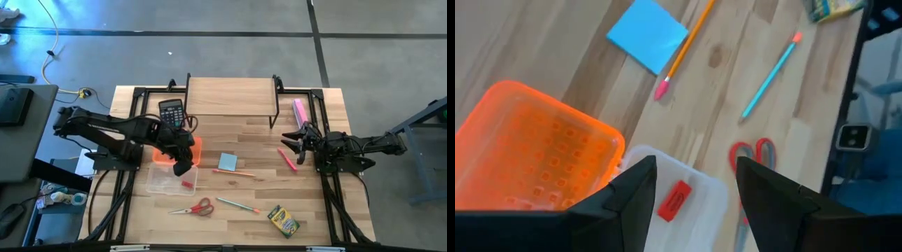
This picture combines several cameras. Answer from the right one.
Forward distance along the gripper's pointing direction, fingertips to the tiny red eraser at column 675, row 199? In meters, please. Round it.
I'd say 0.13m.
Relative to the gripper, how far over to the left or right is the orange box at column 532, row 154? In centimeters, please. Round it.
17cm to the left to line up with the orange box at column 532, row 154.
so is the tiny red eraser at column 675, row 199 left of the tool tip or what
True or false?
true
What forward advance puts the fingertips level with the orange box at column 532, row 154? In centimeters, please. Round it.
The orange box at column 532, row 154 is 12cm ahead.
